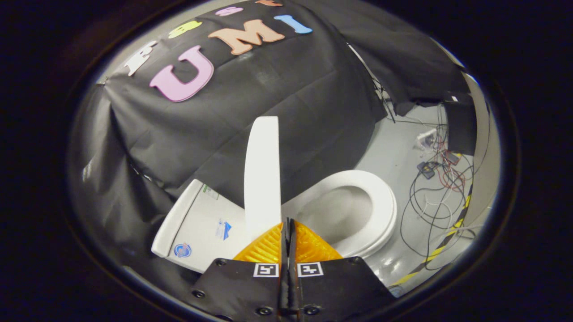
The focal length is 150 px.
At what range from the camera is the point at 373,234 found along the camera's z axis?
0.26 metres

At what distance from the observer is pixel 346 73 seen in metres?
0.68

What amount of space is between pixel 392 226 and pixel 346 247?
0.12 meters

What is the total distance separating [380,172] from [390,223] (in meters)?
0.65

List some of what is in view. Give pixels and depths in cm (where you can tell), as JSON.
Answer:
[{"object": "toilet lid", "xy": [261, 174]}, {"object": "seat", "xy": [380, 201], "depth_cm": 29.5}, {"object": "tank", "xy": [199, 226], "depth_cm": 31.2}, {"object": "bowl", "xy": [335, 210], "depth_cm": 43.9}]

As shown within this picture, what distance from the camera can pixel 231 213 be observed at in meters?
0.46

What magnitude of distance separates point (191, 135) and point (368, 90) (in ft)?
3.71

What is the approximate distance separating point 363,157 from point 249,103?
86.5 centimetres

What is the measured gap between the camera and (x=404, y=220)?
490 mm

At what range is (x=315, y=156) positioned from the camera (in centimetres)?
78.5

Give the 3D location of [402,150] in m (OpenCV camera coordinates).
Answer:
(0.769, -0.133, 0.787)

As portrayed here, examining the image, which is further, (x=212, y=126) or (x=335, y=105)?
(x=335, y=105)

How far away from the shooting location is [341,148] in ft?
2.73

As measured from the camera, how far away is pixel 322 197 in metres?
0.44

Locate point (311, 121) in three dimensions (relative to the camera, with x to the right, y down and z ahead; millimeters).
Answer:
(108, -266, 709)

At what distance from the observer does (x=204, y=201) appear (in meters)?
0.40

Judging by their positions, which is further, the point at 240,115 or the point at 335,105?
the point at 335,105

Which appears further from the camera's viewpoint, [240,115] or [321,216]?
[240,115]
